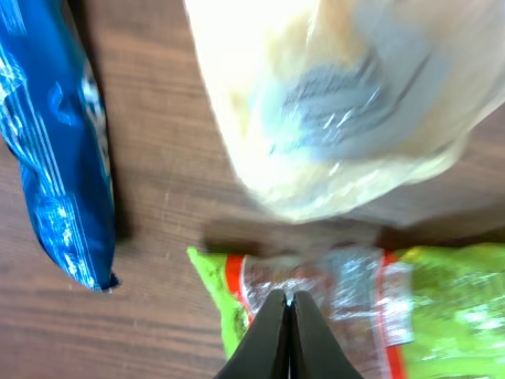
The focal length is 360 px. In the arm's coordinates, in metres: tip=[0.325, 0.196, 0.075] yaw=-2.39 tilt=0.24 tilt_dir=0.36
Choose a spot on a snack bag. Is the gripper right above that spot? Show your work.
Snack bag: pixel (358, 70)
Spot straight below the gripper: (320, 214)
Offset right in the picture ≈ 0.011 m
Offset up in the picture ≈ 0.057 m
Picture right, in the arm's axes = (cos(yaw), sin(yaw)) = (cos(-2.39), sin(-2.39)) = (-0.731, -0.683)
Picture up, in the arm's axes = (-sin(yaw), cos(yaw)) = (0.683, -0.731)
Move = offset right × picture right + offset up × picture up = 0.011 × (-0.731, -0.683) + 0.057 × (0.683, -0.731) = (0.031, -0.049) m
Goal = tip + move = (0.325, 0.196) + (0.031, -0.049) = (0.356, 0.147) m
Length of the move = √(0.031² + (-0.049)²) = 0.058 m
Lined up (within 0.02 m)? 0.058 ≥ 0.02, so no
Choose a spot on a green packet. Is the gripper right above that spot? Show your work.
Green packet: pixel (487, 311)
Spot straight below the gripper: (320, 214)
Offset right in the picture ≈ 0.075 m
Offset up in the picture ≈ -0.044 m
Picture right, in the arm's axes = (cos(yaw), sin(yaw)) = (cos(-2.39), sin(-2.39)) = (-0.731, -0.683)
Picture up, in the arm's axes = (-sin(yaw), cos(yaw)) = (0.683, -0.731)
Move = offset right × picture right + offset up × picture up = 0.075 × (-0.731, -0.683) + (-0.044) × (0.683, -0.731) = (-0.085, -0.019) m
Goal = tip + move = (0.325, 0.196) + (-0.085, -0.019) = (0.240, 0.177) m
Length of the move = √((-0.085)² + (-0.019)²) = 0.087 m
Lined up (within 0.02 m)? 0.087 ≥ 0.02, so no
